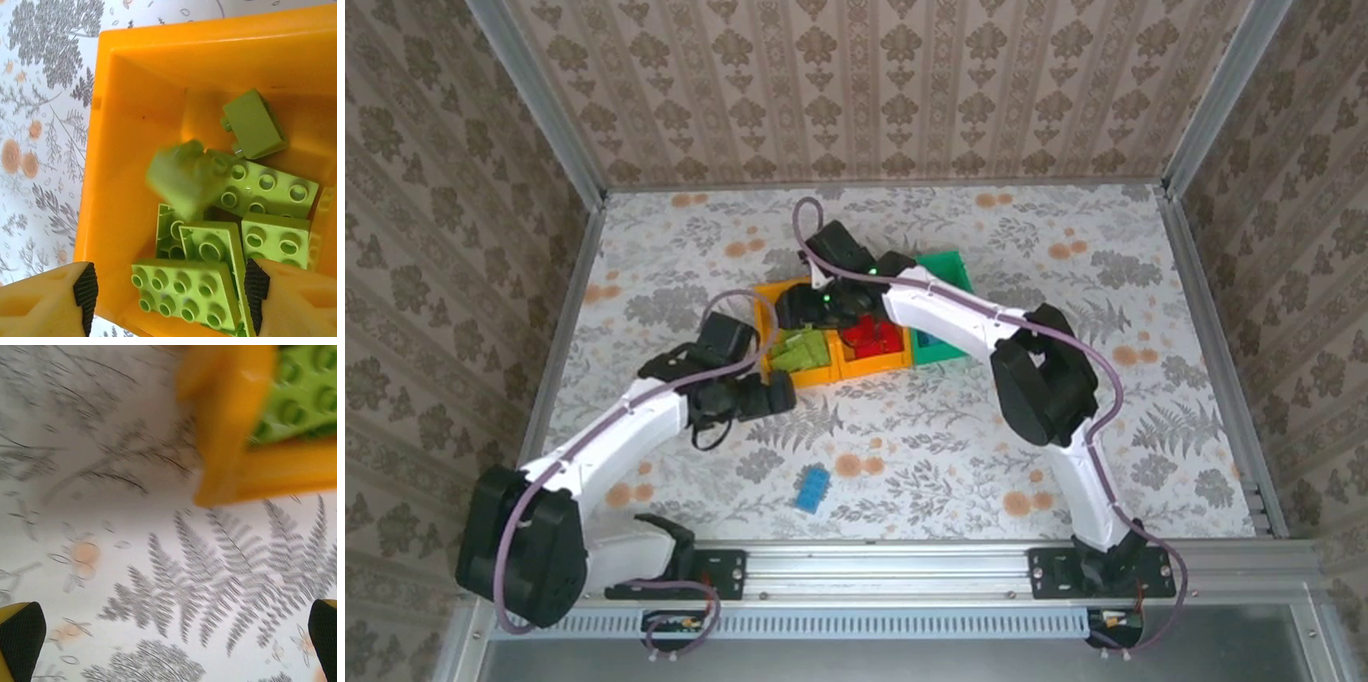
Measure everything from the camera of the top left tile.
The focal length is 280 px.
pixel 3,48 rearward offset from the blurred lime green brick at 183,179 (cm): 18
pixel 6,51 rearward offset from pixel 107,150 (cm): 19
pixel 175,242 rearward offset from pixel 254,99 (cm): 3
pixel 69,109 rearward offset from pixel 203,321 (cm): 12
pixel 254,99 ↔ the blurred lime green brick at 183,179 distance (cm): 6
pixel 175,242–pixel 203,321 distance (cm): 5
